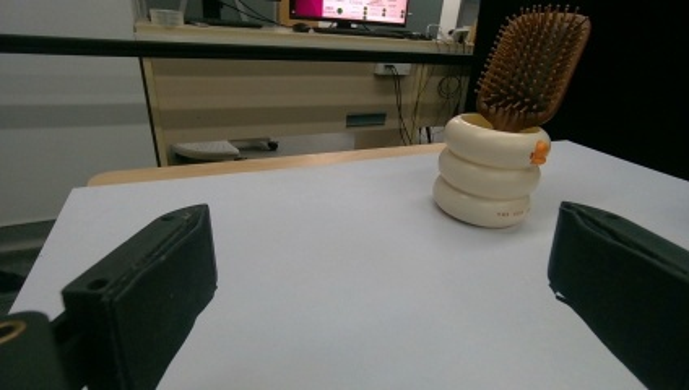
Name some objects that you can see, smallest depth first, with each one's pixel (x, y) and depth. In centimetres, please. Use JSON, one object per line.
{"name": "brown hair brush", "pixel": [524, 80], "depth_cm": 34.9}
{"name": "black keyboard", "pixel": [200, 21], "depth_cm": 140.0}
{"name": "black keyboard", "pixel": [366, 33], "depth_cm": 166.7}

